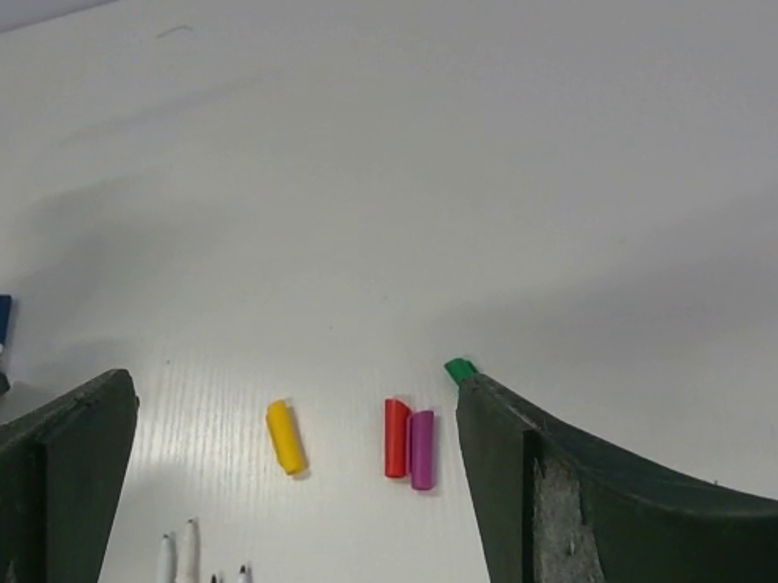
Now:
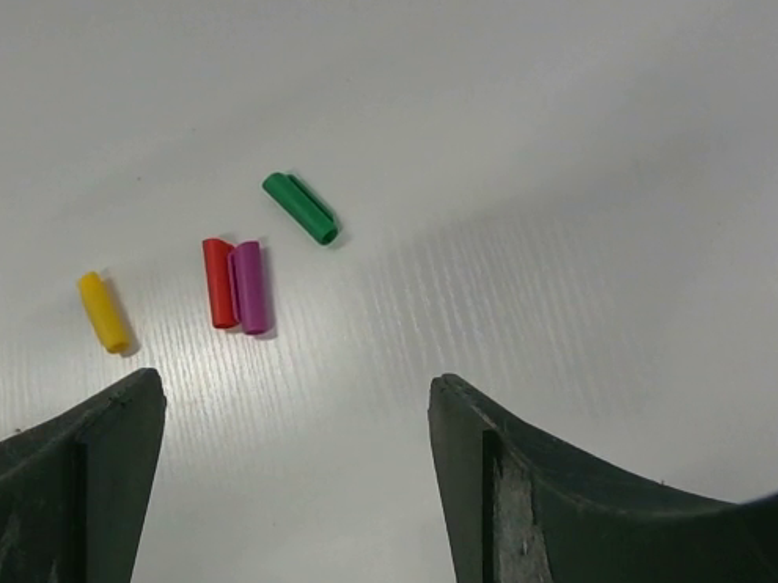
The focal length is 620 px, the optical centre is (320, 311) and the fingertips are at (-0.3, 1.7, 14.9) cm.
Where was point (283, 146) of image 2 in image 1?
[463, 334]
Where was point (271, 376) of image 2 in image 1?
[429, 530]
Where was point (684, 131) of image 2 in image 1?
out of view
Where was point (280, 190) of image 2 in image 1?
[461, 374]
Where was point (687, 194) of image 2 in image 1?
out of view
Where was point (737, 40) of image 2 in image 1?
out of view
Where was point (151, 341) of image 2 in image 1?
[323, 473]
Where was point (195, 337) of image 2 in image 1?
[364, 478]
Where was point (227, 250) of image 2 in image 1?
[406, 412]
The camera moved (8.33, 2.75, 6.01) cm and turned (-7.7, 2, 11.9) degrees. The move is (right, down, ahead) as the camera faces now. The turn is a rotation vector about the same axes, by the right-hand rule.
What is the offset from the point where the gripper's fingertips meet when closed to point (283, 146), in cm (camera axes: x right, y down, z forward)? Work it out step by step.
Same point in image 1: (463, 334)
Lens distortion: small
Without the rotation = (463, 334) rotated by (7.7, -2, -11.9) degrees = (434, 223)
Disparity in x = 434 - 283 = 151 px
Pixels from centre = 434 - 320 = 114 px
Depth = (focal length * move right - pixels from centre * move ahead) / disparity = (620 * 8.33 - 114 * 6.01) / 151 = (5164.6 - 685.14) / 151 = 4479.46 / 151 = 29.7 cm
Right of the camera = (x - centre x) * depth / focal length = (283 - 320) * 29.7 / 620 = -1.8 cm
Down from the camera = (y - centre y) * depth / focal length = (146 - 311) * 29.7 / 620 = -7.9 cm
Offset = (right, down, depth) - fingertips = (-1.8, -7.9, 29.7) - (-0.3, 1.7, 14.9) = (-1.5, -9.6, 14.8) cm
Would closing now pinch that exact spot? no
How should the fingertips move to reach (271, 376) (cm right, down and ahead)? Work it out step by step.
Same point in image 1: (429, 530)
Lens distortion: small
Without the rotation = (429, 530) rotated by (7.7, -2, -11.9) degrees = (436, 416)
Disparity in x = 436 - 271 = 165 px
Pixels from centre = 436 - 320 = 116 px
Depth = (focal length * move right - pixels from centre * move ahead) / disparity = (620 * 8.33 - 116 * 6.01) / 165 = (5164.6 - 697.16) / 165 = 4467.44 / 165 = 27.1 cm
Right of the camera = (x - centre x) * depth / focal length = (271 - 320) * 27.1 / 620 = -2.1 cm
Down from the camera = (y - centre y) * depth / focal length = (376 - 311) * 27.1 / 620 = 2.8 cm
Offset = (right, down, depth) - fingertips = (-2.1, 2.8, 27.1) - (-0.3, 1.7, 14.9) = (-1.8, 1.1, 12.2) cm
Would closing now pinch that exact spot? no
